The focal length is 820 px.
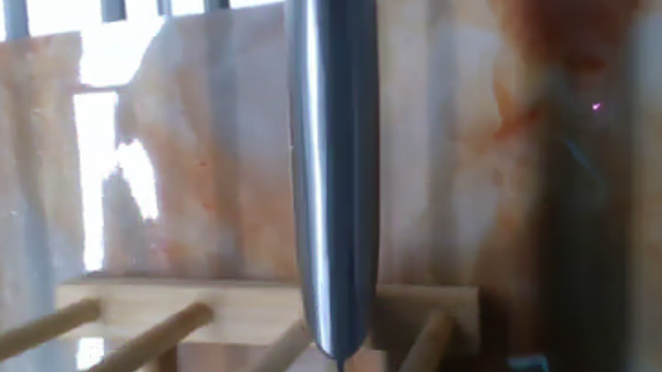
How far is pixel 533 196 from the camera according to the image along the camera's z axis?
28.0cm

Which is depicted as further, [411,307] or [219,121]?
[219,121]

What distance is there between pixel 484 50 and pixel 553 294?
0.285 feet

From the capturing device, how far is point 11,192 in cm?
32.7

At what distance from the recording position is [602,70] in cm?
27.0

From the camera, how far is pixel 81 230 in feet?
1.057

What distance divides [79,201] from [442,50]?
150 mm

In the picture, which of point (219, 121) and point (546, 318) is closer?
point (546, 318)

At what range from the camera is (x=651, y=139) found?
269 mm

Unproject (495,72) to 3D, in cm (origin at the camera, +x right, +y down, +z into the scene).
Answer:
(5.5, -3.8, 27.9)

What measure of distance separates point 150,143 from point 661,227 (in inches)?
7.25

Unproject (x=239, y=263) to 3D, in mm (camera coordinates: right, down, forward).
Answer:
(-34, 29, 308)

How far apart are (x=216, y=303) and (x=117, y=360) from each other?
6.2 cm

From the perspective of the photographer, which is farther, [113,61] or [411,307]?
[113,61]

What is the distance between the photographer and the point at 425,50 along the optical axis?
284 mm

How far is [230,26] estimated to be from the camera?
0.983ft

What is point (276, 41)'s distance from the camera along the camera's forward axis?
0.296 m

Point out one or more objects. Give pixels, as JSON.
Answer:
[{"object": "steel knife", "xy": [331, 124]}]
